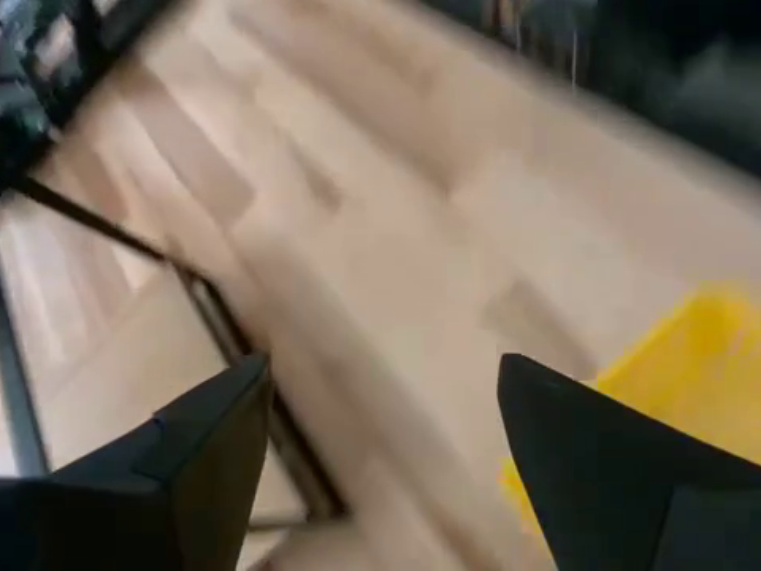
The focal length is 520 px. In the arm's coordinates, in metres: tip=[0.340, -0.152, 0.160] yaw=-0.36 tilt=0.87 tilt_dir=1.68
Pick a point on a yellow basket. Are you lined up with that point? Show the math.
Yellow basket: pixel (741, 378)
Going straight down, the gripper lands at: (538, 449)
Gap right in the picture ≈ 0.088 m
Gap up in the picture ≈ 0.025 m
Picture right, in the arm's axes = (cos(yaw), sin(yaw)) = (cos(-0.36), sin(-0.36)) = (0.936, -0.352)
Picture up, in the arm's axes = (-sin(yaw), cos(yaw)) = (0.352, 0.936)
Move = gap right × picture right + gap up × picture up = 0.088 × (0.936, -0.352) + 0.025 × (0.352, 0.936) = (0.091, -0.008) m
Goal = tip + move = (0.340, -0.152) + (0.091, -0.008) = (0.431, -0.160) m
Length of the move = √(0.091² + (-0.008)²) = 0.091 m
Lined up (within 0.02 m)? 0.091 ≥ 0.02, so no
